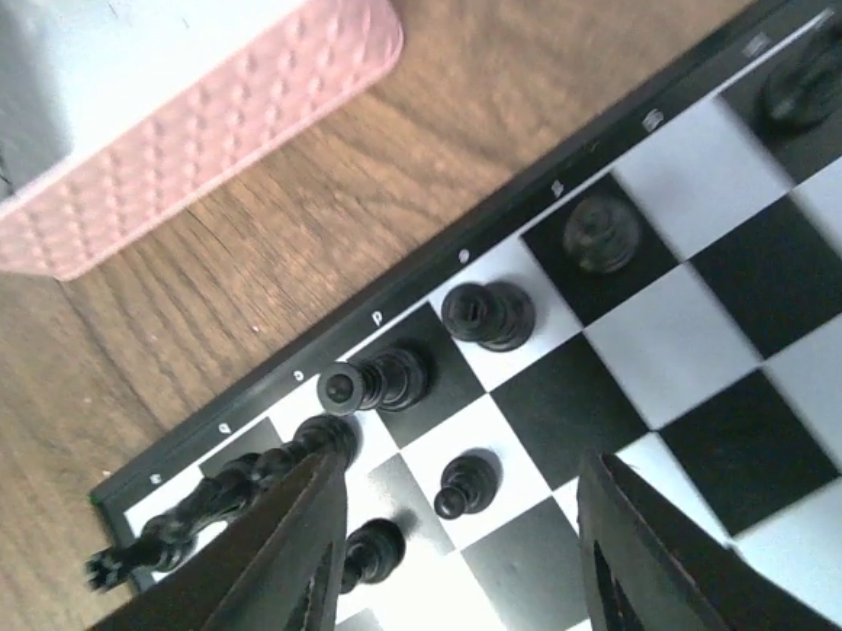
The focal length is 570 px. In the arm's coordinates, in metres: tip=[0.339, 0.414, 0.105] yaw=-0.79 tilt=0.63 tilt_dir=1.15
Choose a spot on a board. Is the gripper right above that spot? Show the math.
Board: at (742, 363)
Where the gripper would land: (518, 440)
Gap right in the picture ≈ 0.057 m
Gap up in the picture ≈ 0.021 m
Picture right, in the arm's axes = (cos(yaw), sin(yaw)) = (cos(-0.79), sin(-0.79)) = (0.704, -0.710)
Picture up, in the arm's axes = (-sin(yaw), cos(yaw)) = (0.710, 0.704)
Move = gap right · picture right + gap up · picture up = 0.057 · (0.704, -0.710) + 0.021 · (0.710, 0.704) = (0.055, -0.026) m
New position = tip + move = (0.339, 0.414) + (0.055, -0.026) = (0.394, 0.388) m
Distance to move = √(0.055² + (-0.026)²) = 0.061 m
Lined up (within 0.02 m)? 0.061 ≥ 0.02, so no
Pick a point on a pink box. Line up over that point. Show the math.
Pink box: at (92, 195)
Where the gripper would land: (518, 440)
Gap right in the picture ≈ -0.133 m
Gap up in the picture ≈ 0.074 m
Picture right, in the arm's axes = (cos(yaw), sin(yaw)) = (cos(-0.79), sin(-0.79)) = (0.704, -0.710)
Picture up, in the arm's axes = (-sin(yaw), cos(yaw)) = (0.710, 0.704)
Move = gap right · picture right + gap up · picture up = -0.133 · (0.704, -0.710) + 0.074 · (0.710, 0.704) = (-0.041, 0.147) m
New position = tip + move = (0.339, 0.414) + (-0.041, 0.147) = (0.298, 0.561) m
Distance to move = √((-0.041)² + 0.147²) = 0.153 m
Lined up already (within 0.02 m)? 0.153 ≥ 0.02, so no
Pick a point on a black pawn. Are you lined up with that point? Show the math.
Black pawn: at (469, 479)
Where the gripper would land: (518, 440)
Gap right in the picture ≈ -0.013 m
Gap up in the picture ≈ -0.010 m
Picture right, in the arm's axes = (cos(yaw), sin(yaw)) = (cos(-0.79), sin(-0.79)) = (0.704, -0.710)
Picture up, in the arm's axes = (-sin(yaw), cos(yaw)) = (0.710, 0.704)
Move = gap right · picture right + gap up · picture up = -0.013 · (0.704, -0.710) + (-0.010) · (0.710, 0.704) = (-0.016, 0.002) m
New position = tip + move = (0.339, 0.414) + (-0.016, 0.002) = (0.323, 0.416) m
Distance to move = √((-0.016)² + 0.002²) = 0.016 m
Lined up (within 0.02 m)? 0.016 < 0.02, so yes
